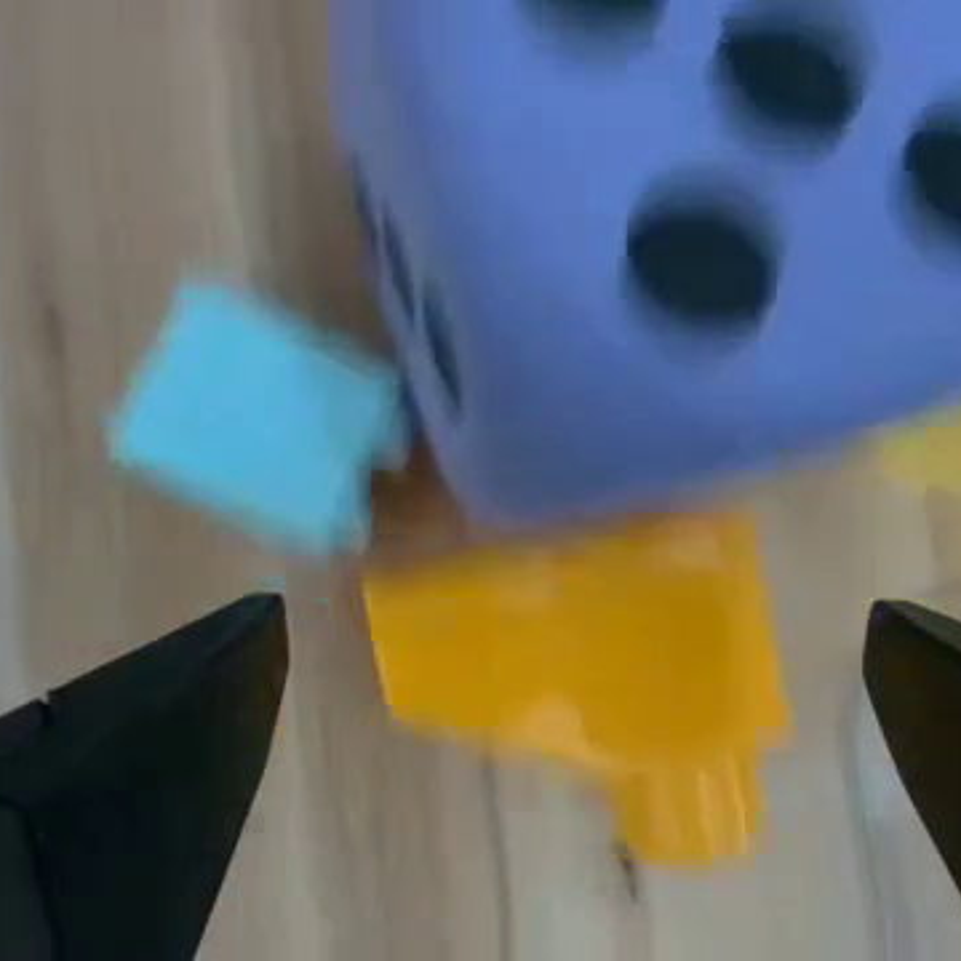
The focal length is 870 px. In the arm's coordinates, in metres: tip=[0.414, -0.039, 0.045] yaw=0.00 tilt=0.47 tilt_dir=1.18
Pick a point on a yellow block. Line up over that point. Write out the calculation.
Yellow block: pixel (580, 655)
Going straight down, the gripper lands at: (536, 615)
Gap right in the image ≈ 0.007 m
Gap up in the image ≈ -0.007 m
Image right, in the arm's axes = (cos(yaw), sin(yaw)) = (cos(0.00), sin(0.00)) = (1.000, 0.000)
Image up, in the arm's axes = (-sin(yaw), cos(yaw)) = (0.000, 1.000)
Move = gap right × image right + gap up × image up = 0.007 × (1.000, 0.000) + (-0.007) × (0.000, 1.000) = (0.007, -0.007) m
Target = tip + move = (0.414, -0.039) + (0.007, -0.007) = (0.421, -0.046) m
Length of the move = √(0.007² + (-0.007)²) = 0.010 m
Lined up to begin with (within 0.02 m)? 0.010 < 0.02, so yes
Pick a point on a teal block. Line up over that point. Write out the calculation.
Teal block: pixel (262, 412)
Going straight down, the gripper lands at: (536, 615)
Gap right in the image ≈ -0.043 m
Gap up in the image ≈ 0.032 m
Image right, in the arm's axes = (cos(yaw), sin(yaw)) = (cos(0.00), sin(0.00)) = (1.000, 0.000)
Image up, in the arm's axes = (-sin(yaw), cos(yaw)) = (0.000, 1.000)
Move = gap right × image right + gap up × image up = -0.043 × (1.000, 0.000) + 0.032 × (0.000, 1.000) = (-0.043, 0.032) m
Target = tip + move = (0.414, -0.039) + (-0.043, 0.032) = (0.371, -0.007) m
Length of the move = √((-0.043)² + 0.032²) = 0.054 m
Lined up to begin with (within 0.02 m)? 0.054 ≥ 0.02, so no
